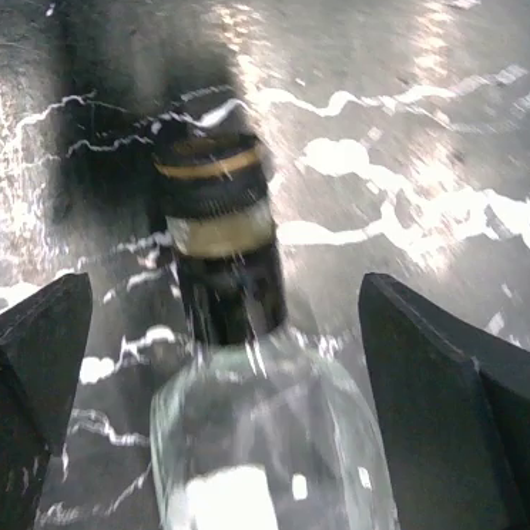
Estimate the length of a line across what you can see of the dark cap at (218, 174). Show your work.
True size ≈ 2.6 cm
Edges: (159, 184), (262, 167)
Size in the image = sqrt((262 - 159)^2 + (184 - 167)^2) = 104 px
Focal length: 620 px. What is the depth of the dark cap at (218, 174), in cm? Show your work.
Distance from the camera = focal length * true size / size in the image = 620 * 2.6 / 104 = 15.5 cm
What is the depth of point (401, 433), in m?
0.115
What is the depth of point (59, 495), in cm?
22.7
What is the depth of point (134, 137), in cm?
19.3
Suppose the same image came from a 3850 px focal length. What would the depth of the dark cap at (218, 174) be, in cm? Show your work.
Distance from the camera = focal length * true size / size in the image = 3850 * 2.6 / 104 = 96.2 cm
